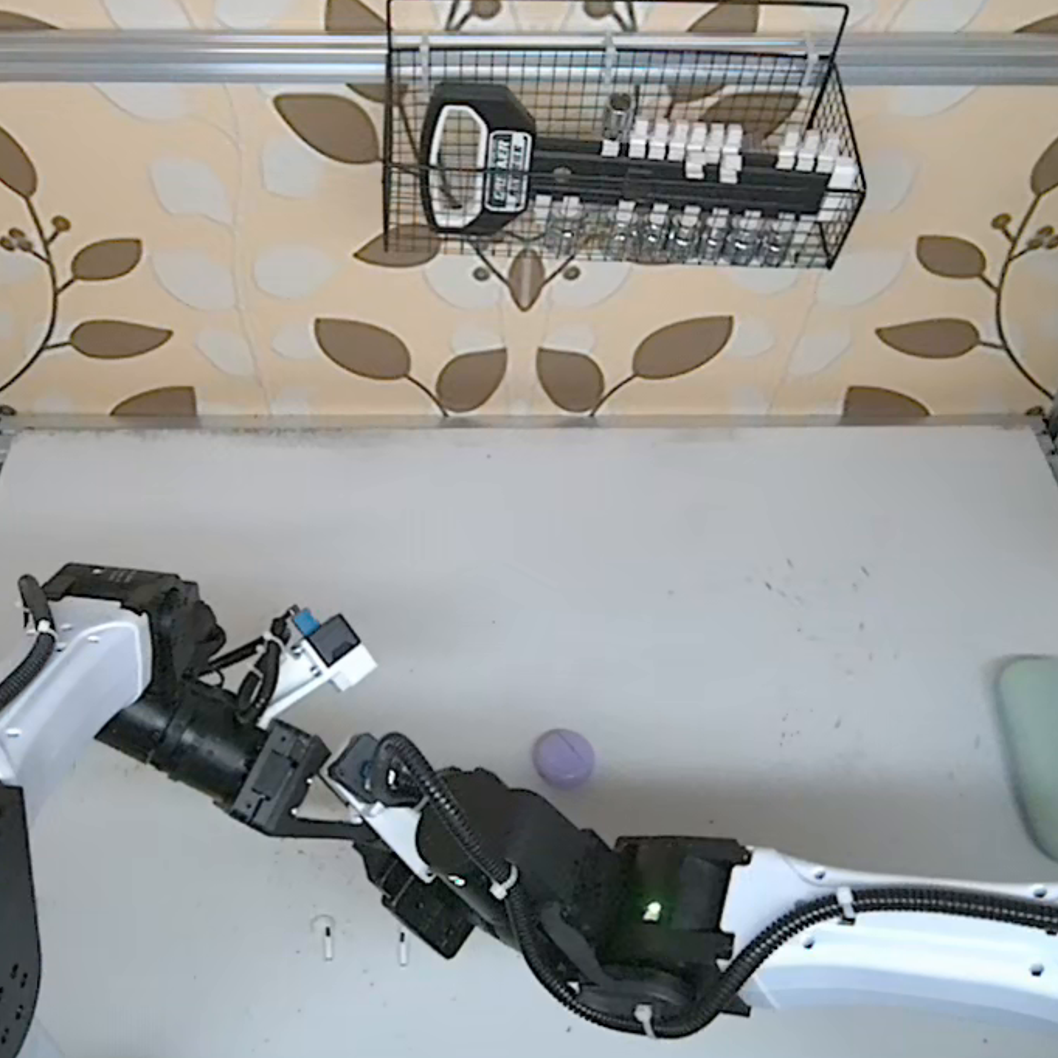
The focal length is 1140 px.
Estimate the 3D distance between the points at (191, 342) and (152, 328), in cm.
4.1
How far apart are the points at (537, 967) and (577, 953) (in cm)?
2.1
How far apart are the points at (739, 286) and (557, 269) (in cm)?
18.1
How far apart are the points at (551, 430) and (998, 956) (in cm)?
83.8
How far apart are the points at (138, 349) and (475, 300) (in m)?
0.359
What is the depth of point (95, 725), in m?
0.601
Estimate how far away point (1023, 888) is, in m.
0.483
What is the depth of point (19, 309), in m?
1.155
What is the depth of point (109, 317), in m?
1.164
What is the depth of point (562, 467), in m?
1.208
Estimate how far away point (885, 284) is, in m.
1.124
